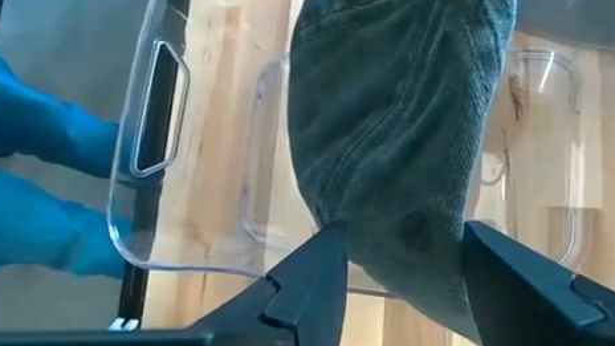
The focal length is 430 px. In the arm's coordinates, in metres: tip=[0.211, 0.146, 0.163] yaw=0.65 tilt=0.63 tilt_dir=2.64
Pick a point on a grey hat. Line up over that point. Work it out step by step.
Grey hat: at (403, 31)
Where the gripper would land: (411, 235)
Offset right in the image ~ 0.000 m
Offset up in the image ~ 0.056 m
Image right, in the arm's axes = (cos(yaw), sin(yaw)) = (cos(0.65), sin(0.65)) = (0.796, 0.605)
Image up, in the arm's axes = (-sin(yaw), cos(yaw)) = (-0.605, 0.796)
Move = offset right * image right + offset up * image up = 0.000 * (0.796, 0.605) + 0.056 * (-0.605, 0.796) = (-0.034, 0.045) m
New position = tip + move = (0.211, 0.146) + (-0.034, 0.045) = (0.177, 0.191) m
Length of the move = sqrt((-0.034)**2 + 0.045**2) = 0.056 m
Lined up to begin with (within 0.02 m)? 0.056 >= 0.02, so no
